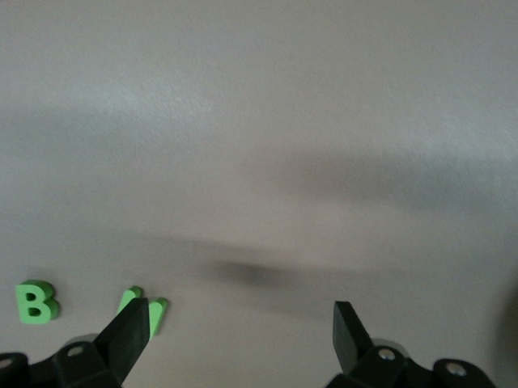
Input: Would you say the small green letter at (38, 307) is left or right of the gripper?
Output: The answer is left.
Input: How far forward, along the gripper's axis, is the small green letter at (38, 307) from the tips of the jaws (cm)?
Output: 5.8 cm ahead.
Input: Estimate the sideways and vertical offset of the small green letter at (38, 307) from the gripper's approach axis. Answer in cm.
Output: It's 15.1 cm left and 2.3 cm down in the gripper's frame.
